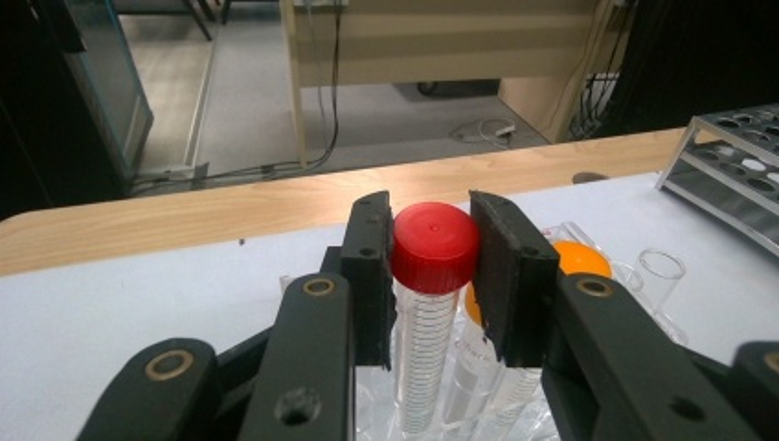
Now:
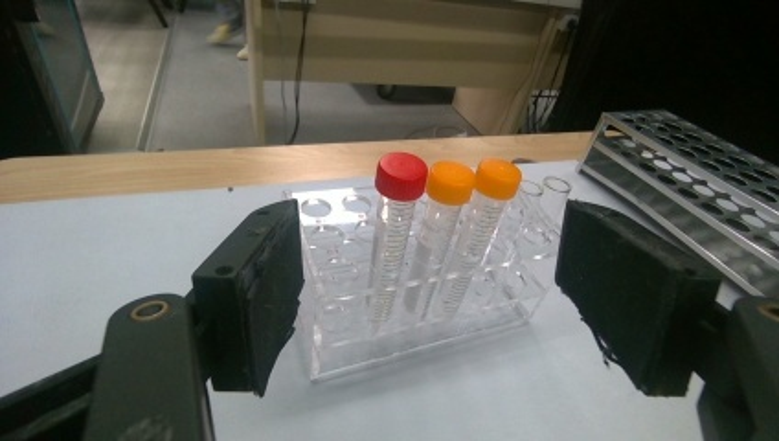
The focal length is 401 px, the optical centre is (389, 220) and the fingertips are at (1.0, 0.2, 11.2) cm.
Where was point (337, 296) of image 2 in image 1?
out of view
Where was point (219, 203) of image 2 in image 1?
[228, 261]
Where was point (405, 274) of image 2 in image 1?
[440, 410]
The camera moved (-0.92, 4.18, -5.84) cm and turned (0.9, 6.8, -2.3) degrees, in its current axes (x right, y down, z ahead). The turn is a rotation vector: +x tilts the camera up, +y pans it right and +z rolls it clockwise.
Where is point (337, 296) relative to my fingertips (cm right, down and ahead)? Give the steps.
Same point in image 1: out of view, so can't triangulate
Depth by eye ≈ 17.8 cm
Right of the camera = (x − centre x) × depth / focal length = (337 − 389) × 17.8 / 401 = -2.3 cm
Down from the camera = (y − centre y) × depth / focal length = (296 − 220) × 17.8 / 401 = 3.4 cm
From the fingertips = (right, down, depth) − fingertips = (-2.3, 3.4, 17.8) − (1.0, 0.2, 11.2) = (-3.3, 3.2, 6.6) cm
Between the fingers? no
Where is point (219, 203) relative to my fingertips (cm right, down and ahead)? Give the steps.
Same point in image 1: (228, 261)
Lens distortion: small
Without the rotation = (228, 261) rotated by (-0.9, -6.8, 2.3) degrees = (168, 262)
Disparity in y = 262 − 203 = 59 px
Pixels from centre = 262 − 220 = 42 px
Depth = (focal length × move down − pixels from centre × move ahead) / disparity = (401 × 4.18 − 42 × (-5.84)) / 59 = (1676.18 − (-245.28)) / 59 = 1921.46 / 59 = 32.6 cm
Right of the camera = (x − centre x) × depth / focal length = (219 − 389) × 32.6 / 401 = -13.8 cm
Down from the camera = (y − centre y) × depth / focal length = (203 − 220) × 32.6 / 401 = -1.4 cm
From the fingertips = (right, down, depth) − fingertips = (-13.8, -1.4, 32.6) − (1.0, 0.2, 11.2) = (-14.8, -1.6, 21.4) cm
Between the fingers? no
